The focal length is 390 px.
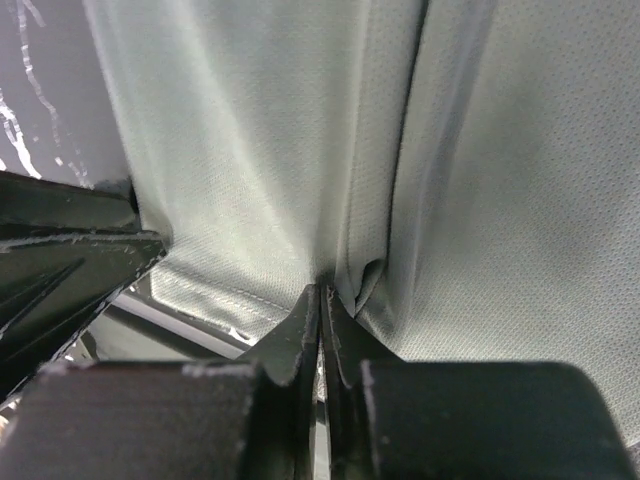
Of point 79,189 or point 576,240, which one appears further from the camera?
point 79,189

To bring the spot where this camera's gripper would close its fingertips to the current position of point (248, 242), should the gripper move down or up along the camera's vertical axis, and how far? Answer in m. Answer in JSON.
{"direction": "up", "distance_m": 0.020}

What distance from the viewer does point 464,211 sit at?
109 mm

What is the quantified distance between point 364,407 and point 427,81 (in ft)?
0.269

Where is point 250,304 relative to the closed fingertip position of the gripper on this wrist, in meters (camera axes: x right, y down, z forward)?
(-0.031, 0.007, 0.024)

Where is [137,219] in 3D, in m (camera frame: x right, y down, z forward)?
(-0.090, -0.012, 0.189)

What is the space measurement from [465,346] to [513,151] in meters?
0.069

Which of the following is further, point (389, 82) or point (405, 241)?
point (405, 241)

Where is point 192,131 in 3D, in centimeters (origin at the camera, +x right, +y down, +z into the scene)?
(-4.7, -4.1, 14.1)

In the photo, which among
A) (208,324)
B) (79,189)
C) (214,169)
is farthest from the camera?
(208,324)

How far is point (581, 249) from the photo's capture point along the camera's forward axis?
0.100 meters

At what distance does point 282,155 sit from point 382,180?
0.034 m

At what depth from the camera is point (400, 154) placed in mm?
106

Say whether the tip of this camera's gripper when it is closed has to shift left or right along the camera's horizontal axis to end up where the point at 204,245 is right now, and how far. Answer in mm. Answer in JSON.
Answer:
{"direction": "left", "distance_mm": 49}

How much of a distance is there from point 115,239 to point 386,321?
105 millimetres

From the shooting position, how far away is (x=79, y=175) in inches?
7.65

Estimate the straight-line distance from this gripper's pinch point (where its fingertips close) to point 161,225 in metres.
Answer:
0.079

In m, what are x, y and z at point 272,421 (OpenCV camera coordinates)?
(-0.006, 0.021, 0.045)

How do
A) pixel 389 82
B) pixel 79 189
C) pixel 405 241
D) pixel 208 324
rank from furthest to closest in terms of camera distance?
pixel 208 324 → pixel 79 189 → pixel 405 241 → pixel 389 82

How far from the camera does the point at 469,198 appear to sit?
10.6 centimetres

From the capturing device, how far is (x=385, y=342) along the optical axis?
0.140m

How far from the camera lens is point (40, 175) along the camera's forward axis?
0.212 m

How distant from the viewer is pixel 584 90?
0.082 meters

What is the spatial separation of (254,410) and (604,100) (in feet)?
0.303

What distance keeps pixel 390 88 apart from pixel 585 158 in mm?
48

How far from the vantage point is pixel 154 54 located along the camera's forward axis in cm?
13.0
